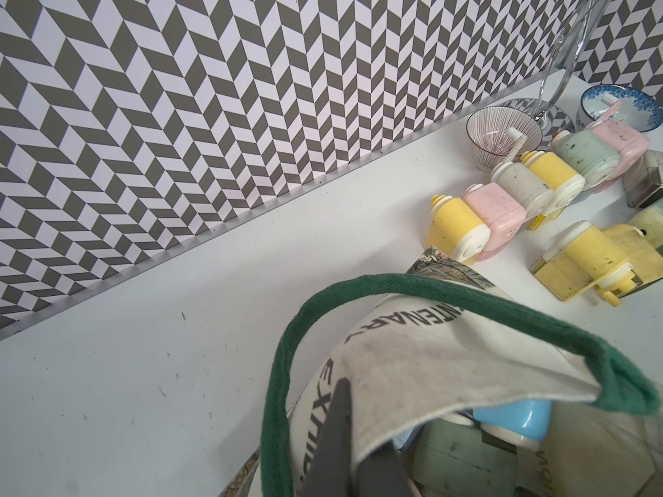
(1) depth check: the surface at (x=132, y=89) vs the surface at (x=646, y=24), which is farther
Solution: the surface at (x=646, y=24)
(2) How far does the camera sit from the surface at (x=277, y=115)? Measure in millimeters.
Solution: 409mm
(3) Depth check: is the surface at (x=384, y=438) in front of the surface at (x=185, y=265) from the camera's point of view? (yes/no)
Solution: yes
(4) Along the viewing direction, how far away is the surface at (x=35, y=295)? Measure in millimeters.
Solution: 411mm
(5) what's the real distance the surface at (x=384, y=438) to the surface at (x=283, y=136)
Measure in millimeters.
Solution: 432mm
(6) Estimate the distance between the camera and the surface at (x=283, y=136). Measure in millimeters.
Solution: 436mm
